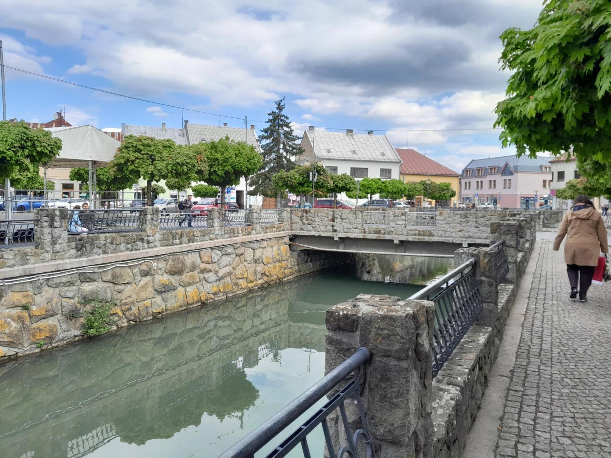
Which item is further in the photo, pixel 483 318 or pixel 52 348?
pixel 52 348

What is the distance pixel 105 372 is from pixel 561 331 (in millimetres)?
8668

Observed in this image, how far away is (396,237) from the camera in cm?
1905

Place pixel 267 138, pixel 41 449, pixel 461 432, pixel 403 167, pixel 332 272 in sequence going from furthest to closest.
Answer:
pixel 403 167 → pixel 267 138 → pixel 332 272 → pixel 41 449 → pixel 461 432

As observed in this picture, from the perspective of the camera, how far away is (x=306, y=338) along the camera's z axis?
44.1 ft

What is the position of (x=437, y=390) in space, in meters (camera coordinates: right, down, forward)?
(0.96, 1.18, 3.41)

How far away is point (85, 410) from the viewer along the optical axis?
27.7 feet

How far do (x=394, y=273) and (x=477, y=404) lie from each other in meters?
20.7

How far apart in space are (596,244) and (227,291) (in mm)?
12164

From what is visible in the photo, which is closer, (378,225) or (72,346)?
(72,346)

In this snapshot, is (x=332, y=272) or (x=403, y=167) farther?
(x=403, y=167)

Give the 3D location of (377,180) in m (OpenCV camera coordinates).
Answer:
(6.68, -4.52, 43.50)

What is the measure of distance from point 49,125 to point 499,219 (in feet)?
194

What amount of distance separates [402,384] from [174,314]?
42.4 ft

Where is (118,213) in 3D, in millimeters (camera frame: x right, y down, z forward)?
(-5875, -495, 14742)

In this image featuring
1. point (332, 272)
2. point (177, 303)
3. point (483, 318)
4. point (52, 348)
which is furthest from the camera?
point (332, 272)

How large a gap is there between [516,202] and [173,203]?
55.3m

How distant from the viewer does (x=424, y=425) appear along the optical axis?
8.21ft

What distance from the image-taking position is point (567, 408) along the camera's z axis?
4.06 m

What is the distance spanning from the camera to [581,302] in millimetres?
8125

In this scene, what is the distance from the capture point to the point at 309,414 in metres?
7.20

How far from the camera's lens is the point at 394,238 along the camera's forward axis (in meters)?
19.1

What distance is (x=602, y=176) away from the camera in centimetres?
1340
